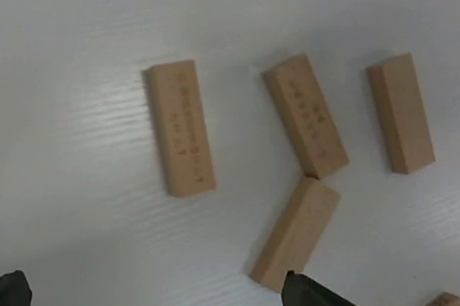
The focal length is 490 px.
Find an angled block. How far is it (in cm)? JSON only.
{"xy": [295, 233], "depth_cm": 30.4}
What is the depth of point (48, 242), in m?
0.27
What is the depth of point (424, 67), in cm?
32.8
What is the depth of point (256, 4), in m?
0.29
